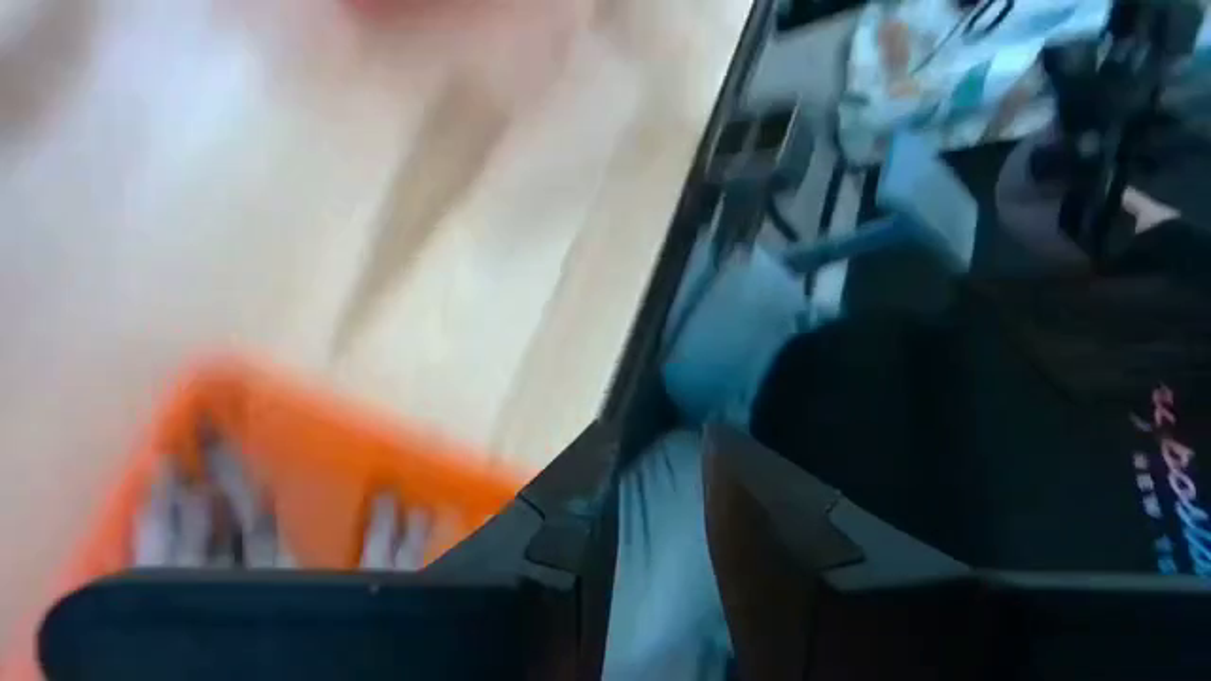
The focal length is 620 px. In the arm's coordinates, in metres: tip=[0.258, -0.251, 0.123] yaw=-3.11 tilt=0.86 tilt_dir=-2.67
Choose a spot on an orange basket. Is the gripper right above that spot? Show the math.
Orange basket: at (330, 454)
Spot straight below the gripper: (347, 398)
Error right in the image ≈ -0.007 m
Error up in the image ≈ -0.018 m
Image right, in the arm's axes = (cos(yaw), sin(yaw)) = (cos(-3.11), sin(-3.11)) = (-1.000, -0.032)
Image up, in the arm's axes = (-sin(yaw), cos(yaw)) = (0.032, -1.000)
Move = error right · image right + error up · image up = -0.007 · (-1.000, -0.032) + (-0.018) · (0.032, -1.000) = (0.006, 0.018) m
Goal = tip + move = (0.258, -0.251) + (0.006, 0.018) = (0.264, -0.233) m
Length of the move = √(0.006² + 0.018²) = 0.019 m
Lined up (within 0.02 m)? 0.019 < 0.02, so yes
